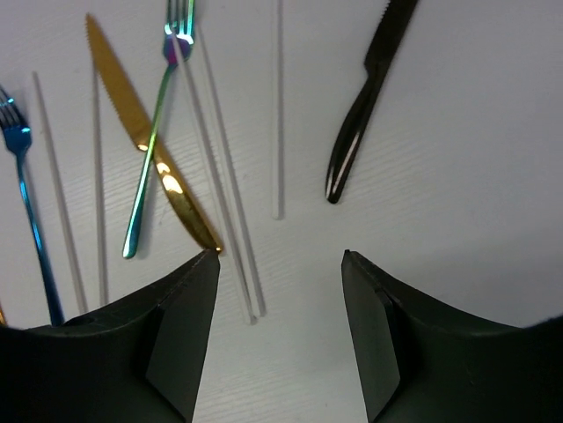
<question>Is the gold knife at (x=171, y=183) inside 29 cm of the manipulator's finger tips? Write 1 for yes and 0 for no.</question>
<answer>1</answer>
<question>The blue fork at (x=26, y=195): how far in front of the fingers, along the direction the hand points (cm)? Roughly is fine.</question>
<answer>11 cm</answer>
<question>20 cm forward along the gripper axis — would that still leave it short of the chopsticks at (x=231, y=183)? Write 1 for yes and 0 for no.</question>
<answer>0</answer>
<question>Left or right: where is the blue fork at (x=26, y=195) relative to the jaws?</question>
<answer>left</answer>
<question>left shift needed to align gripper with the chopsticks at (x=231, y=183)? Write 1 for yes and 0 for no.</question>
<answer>1</answer>
